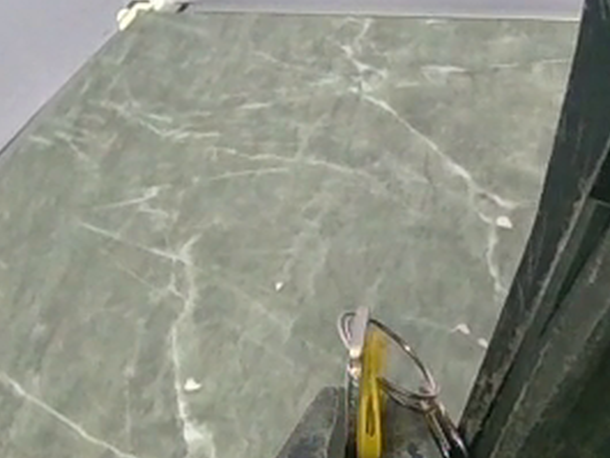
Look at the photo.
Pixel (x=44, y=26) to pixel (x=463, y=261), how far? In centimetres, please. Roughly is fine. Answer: About 43 cm.
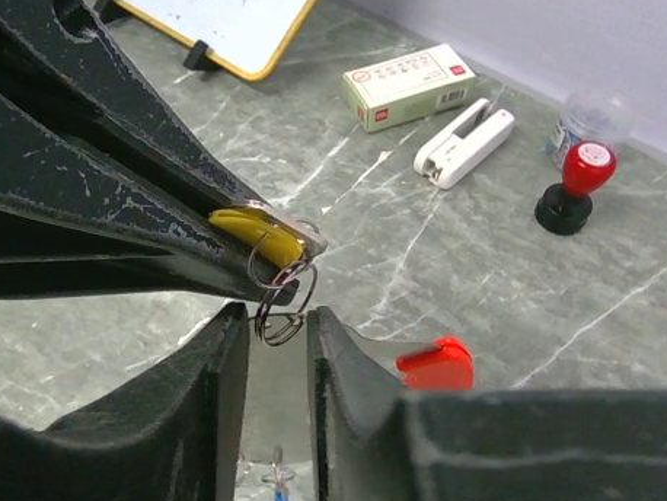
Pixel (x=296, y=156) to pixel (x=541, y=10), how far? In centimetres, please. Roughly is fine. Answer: About 28 cm.
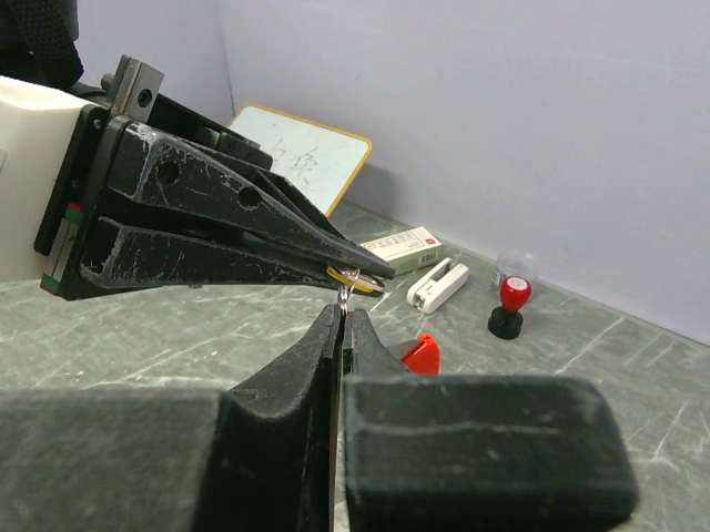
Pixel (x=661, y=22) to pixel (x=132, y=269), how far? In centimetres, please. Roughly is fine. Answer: About 55 cm.
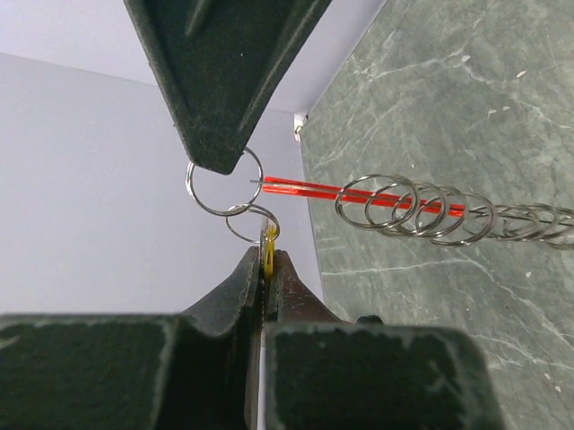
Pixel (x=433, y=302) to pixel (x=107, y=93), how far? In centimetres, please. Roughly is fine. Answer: About 65 cm.
